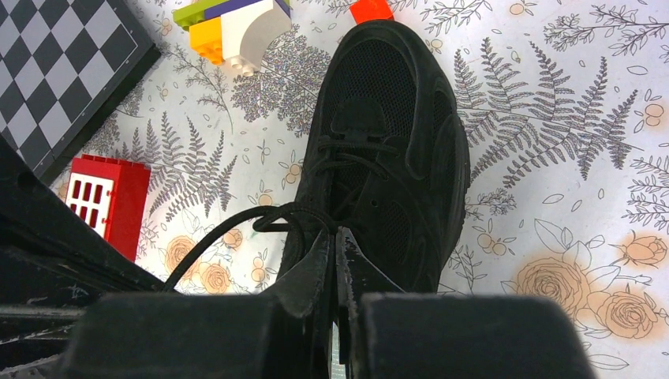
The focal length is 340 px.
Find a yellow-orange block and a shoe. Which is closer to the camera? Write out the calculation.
Yellow-orange block: at (205, 31), depth ≈ 27.7 cm
Shoe: at (386, 170), depth ≈ 17.4 cm
Comparison: 17.4 < 27.7
Closer to the camera: shoe
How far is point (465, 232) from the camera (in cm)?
23.2
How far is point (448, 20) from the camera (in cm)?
24.6
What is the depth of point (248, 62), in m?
0.279
